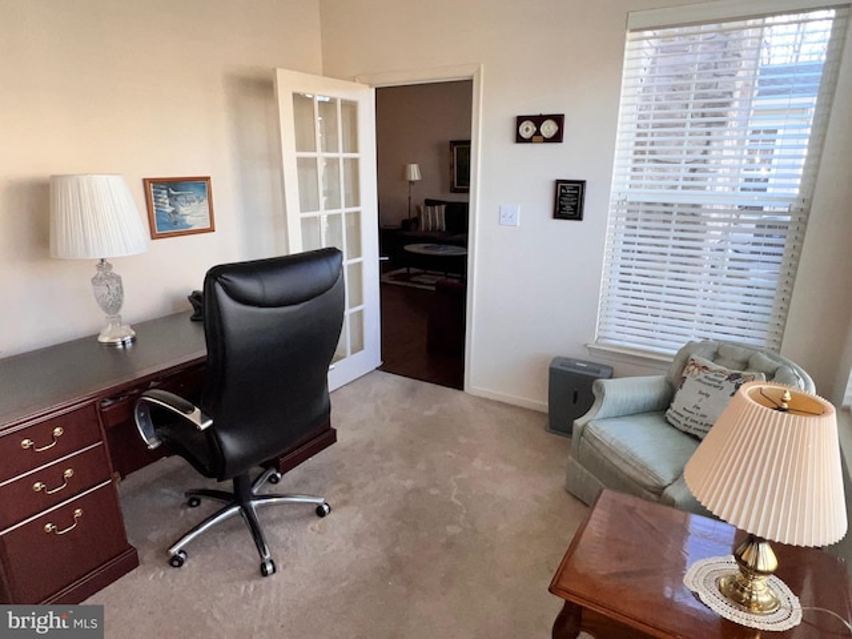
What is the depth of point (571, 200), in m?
2.83
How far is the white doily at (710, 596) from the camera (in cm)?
113.3
